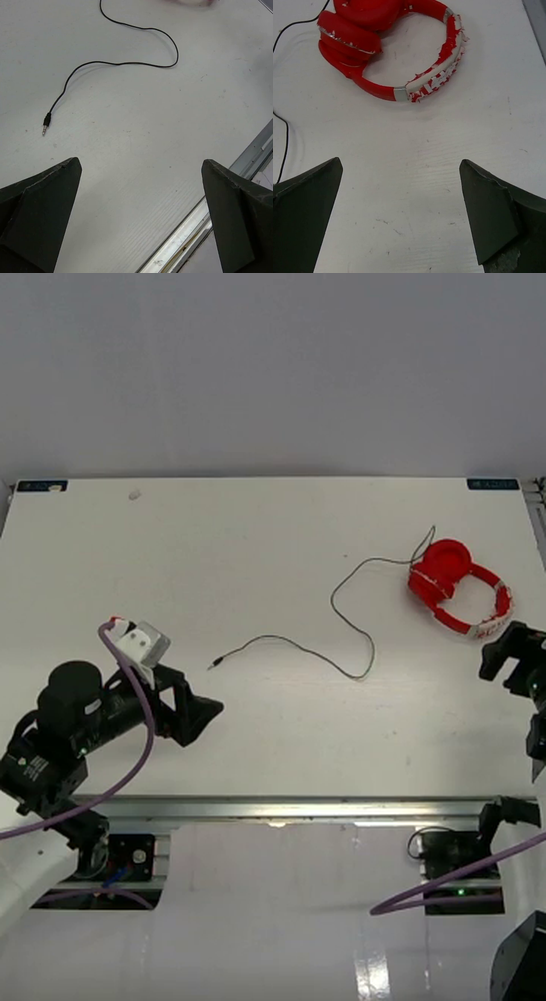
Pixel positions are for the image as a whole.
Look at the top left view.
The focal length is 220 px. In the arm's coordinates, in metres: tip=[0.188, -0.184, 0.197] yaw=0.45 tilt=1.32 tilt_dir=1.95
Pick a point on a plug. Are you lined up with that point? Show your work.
Plug: pixel (45, 124)
Where the gripper would land, going straight down: (107, 202)
Offset right in the image ≈ -0.100 m
Offset up in the image ≈ 0.105 m
Image right, in the arm's axes = (cos(yaw), sin(yaw)) = (cos(0.45), sin(0.45)) = (0.900, 0.435)
Image up, in the arm's axes = (-sin(yaw), cos(yaw)) = (-0.435, 0.900)
Move = offset right * image right + offset up * image up = -0.100 * (0.900, 0.435) + 0.105 * (-0.435, 0.900) = (-0.136, 0.051) m
Goal = tip + move = (0.188, -0.184) + (-0.136, 0.051) = (0.052, -0.133) m
Distance to move = sqrt((-0.136)^2 + 0.051^2) = 0.145 m
Lined up (within 0.02 m)? 0.145 >= 0.02, so no
